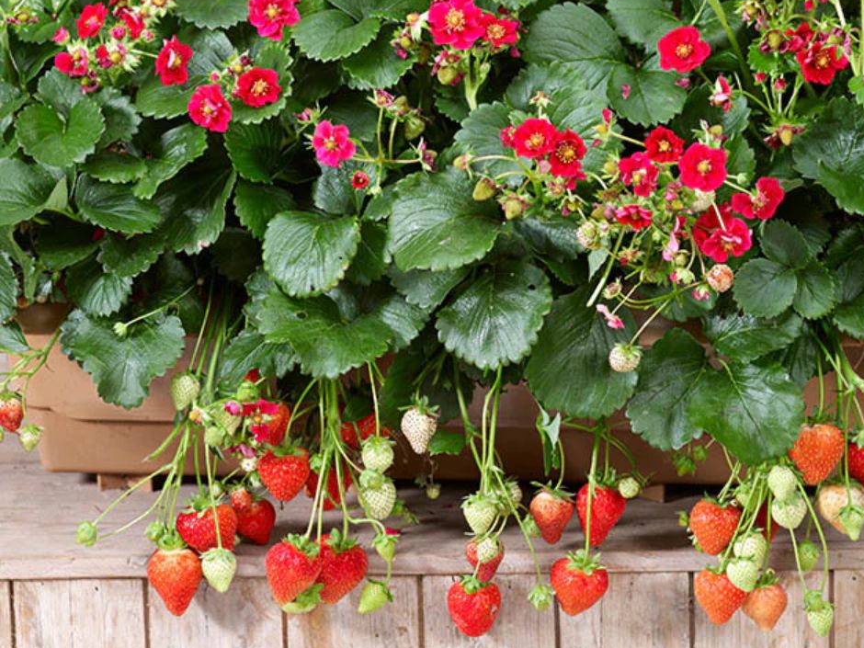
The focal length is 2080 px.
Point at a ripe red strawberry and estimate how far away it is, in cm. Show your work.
Position in the image: (175, 575)
Edges: (170, 542), (178, 616)
Span in the image = √((178 - 170)² + (616 - 542)²) = 74 px
True span ≈ 4.4 cm
Depth = focal length × true span / span in the image = 2080 × 4.4 / 74 = 123.7 cm
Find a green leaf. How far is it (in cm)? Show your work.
Position in the image: (577, 362)
Edges: (561, 296), (592, 417)
Span in the image = √((592 - 561)² + (417 - 296)²) = 125 px
True span ≈ 7.4 cm
Depth = focal length × true span / span in the image = 2080 × 7.4 / 125 = 123.1 cm
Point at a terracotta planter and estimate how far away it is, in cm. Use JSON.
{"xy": [517, 411], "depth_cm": 133.2}
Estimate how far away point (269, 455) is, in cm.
126.0
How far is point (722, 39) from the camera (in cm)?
129.1
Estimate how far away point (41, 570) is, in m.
1.308
